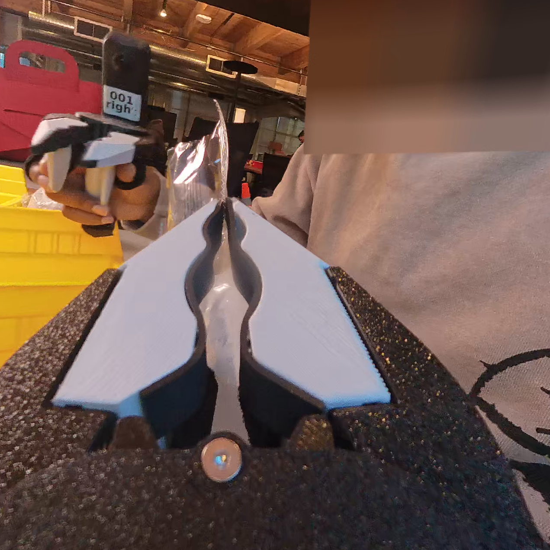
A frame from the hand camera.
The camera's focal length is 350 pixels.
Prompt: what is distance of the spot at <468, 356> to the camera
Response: I'd estimate 24.4 centimetres.

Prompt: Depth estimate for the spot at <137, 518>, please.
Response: The depth is 4.8 centimetres.

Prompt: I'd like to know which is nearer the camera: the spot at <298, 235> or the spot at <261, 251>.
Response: The spot at <261, 251> sits closer.

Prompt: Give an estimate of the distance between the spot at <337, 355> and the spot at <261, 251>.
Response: roughly 4.0 centimetres

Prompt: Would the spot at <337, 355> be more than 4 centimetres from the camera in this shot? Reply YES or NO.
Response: YES

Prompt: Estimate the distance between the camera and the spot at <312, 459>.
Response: It's roughly 5.7 centimetres from the lens.

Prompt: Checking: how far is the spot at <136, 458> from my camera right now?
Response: About 5.3 centimetres from the camera.

